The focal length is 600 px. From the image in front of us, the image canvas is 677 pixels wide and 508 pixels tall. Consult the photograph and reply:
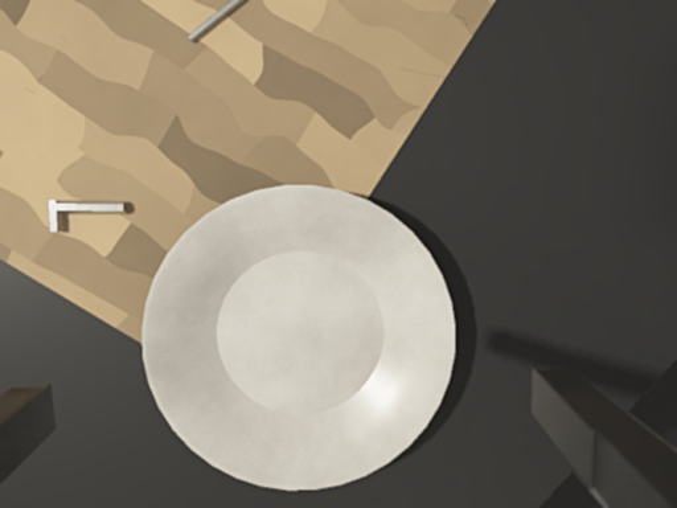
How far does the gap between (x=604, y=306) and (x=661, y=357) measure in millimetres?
45

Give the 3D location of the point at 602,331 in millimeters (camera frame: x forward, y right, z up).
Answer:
(329, 145, -43)

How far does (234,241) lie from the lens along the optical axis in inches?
11.96

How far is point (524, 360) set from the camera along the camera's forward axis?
1.083 feet

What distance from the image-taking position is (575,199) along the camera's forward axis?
320mm

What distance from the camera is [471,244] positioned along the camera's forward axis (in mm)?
321

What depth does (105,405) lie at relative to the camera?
32.5cm

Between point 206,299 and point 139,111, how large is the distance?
4.03 inches

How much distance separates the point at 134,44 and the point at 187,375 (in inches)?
6.72

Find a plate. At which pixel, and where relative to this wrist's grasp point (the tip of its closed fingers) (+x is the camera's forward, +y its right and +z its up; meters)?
(298, 338), offset (0.190, -0.012, -0.014)

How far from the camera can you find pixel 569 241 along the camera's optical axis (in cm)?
32.3

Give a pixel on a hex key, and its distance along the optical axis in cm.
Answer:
(81, 208), 30.5 cm

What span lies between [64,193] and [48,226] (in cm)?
1.9

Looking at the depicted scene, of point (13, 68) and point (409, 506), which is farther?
point (409, 506)

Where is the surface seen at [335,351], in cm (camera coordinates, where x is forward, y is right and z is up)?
(32.1, -0.2, -5.2)

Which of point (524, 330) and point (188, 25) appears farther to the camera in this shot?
point (524, 330)

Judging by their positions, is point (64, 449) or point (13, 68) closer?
point (13, 68)

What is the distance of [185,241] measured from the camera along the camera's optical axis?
0.295 metres

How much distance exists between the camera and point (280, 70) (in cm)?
30.6
